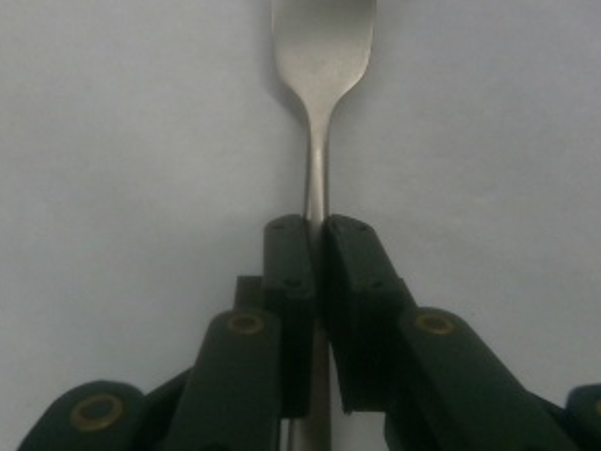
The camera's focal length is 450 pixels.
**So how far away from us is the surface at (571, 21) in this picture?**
11.6 centimeters

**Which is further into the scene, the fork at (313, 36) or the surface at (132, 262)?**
The surface at (132, 262)

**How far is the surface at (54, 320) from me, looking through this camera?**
11.6 centimeters

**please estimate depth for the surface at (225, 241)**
11.6 centimeters

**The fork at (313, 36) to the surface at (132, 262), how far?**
7.2 centimeters

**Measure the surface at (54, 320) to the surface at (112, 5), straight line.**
8.4 centimeters

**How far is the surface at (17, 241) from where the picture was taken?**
11.3 centimeters

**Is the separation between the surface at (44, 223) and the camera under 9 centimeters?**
No

